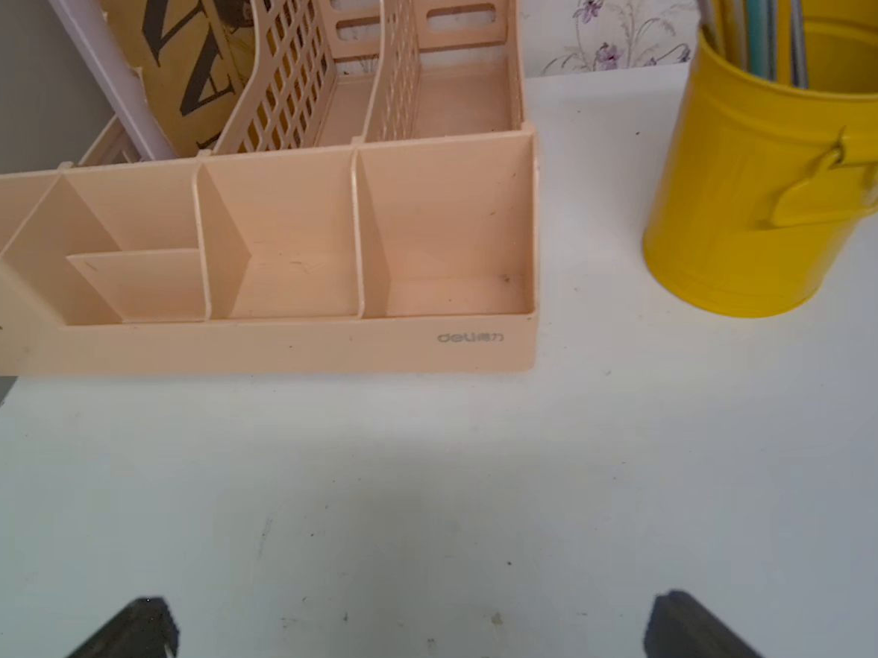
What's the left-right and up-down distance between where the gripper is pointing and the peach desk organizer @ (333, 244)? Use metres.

Left by 0.043 metres, up by 0.004 metres

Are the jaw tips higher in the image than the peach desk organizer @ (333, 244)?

No

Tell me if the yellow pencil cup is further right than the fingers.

Yes

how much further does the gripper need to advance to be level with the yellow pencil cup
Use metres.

~0.144 metres

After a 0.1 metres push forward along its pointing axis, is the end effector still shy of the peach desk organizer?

Yes

